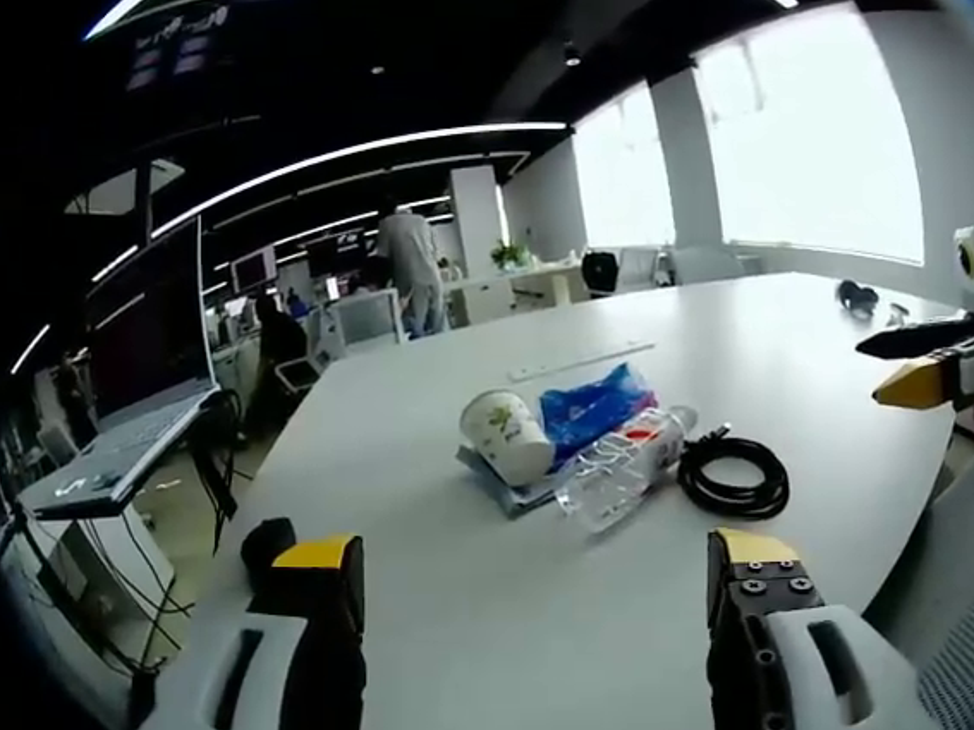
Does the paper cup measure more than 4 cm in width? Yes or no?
yes
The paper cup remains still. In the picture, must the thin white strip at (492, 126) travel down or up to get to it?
down
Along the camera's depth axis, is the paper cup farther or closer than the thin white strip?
closer
